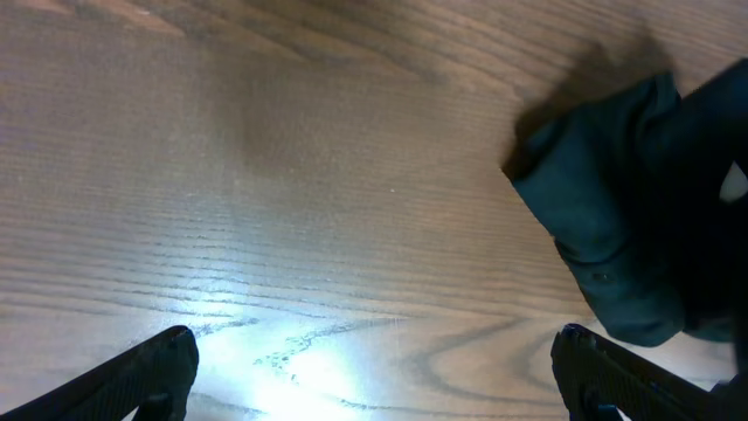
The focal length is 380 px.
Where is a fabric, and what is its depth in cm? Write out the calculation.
Position in the image: (635, 157)
Edges: (629, 89), (629, 342)
Apparent size = 342 − 89 = 253 px
Physical size ≈ 20.8 cm
Depth = focal length × physical size / apparent size = 380 × 20.8 / 253 = 31.2 cm
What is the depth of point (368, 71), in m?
0.27
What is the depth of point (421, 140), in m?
0.29
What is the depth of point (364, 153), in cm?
27.4
